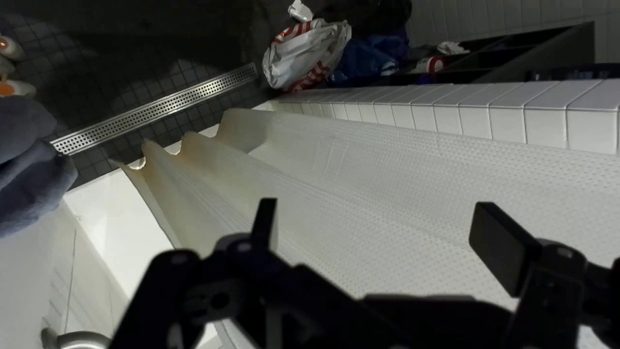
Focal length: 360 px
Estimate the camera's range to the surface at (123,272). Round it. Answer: 1.5 m
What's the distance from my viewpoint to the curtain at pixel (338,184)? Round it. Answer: 0.8 m
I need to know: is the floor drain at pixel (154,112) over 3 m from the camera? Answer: No
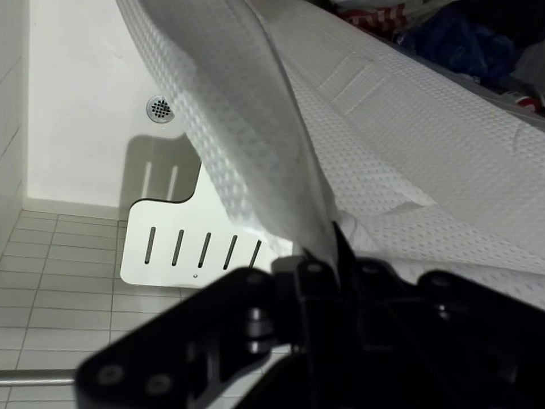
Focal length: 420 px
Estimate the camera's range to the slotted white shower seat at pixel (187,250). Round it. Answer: 1.4 m
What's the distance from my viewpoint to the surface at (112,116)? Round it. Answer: 1.5 m
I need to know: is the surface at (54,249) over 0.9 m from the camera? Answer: Yes
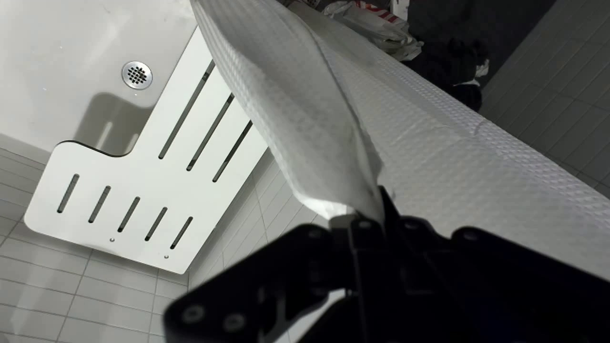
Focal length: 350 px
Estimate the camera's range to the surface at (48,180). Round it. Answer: 1.0 m
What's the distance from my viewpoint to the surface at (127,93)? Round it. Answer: 1.4 m
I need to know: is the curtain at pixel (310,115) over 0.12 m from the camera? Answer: Yes
